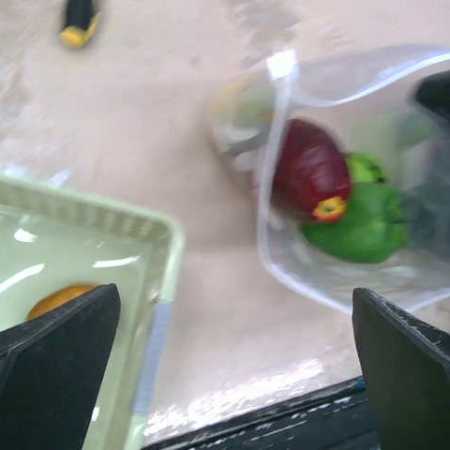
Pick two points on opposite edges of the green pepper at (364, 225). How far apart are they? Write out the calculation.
True span ≈ 7.3 cm
Opposite edges: (327, 254), (399, 200)
Apparent span = √((399 − 327)² + (254 − 200)²) = 90 px
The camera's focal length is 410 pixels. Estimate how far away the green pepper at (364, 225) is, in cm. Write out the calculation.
Distance = focal length × true span / apparent span = 410 × 7.3 / 90 = 33.3 cm
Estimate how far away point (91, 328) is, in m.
0.120
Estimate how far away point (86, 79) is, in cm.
39.4
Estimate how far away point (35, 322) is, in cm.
10.3
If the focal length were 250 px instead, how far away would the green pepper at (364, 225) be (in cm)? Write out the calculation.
Distance = focal length × true span / apparent span = 250 × 7.3 / 90 = 20.3 cm
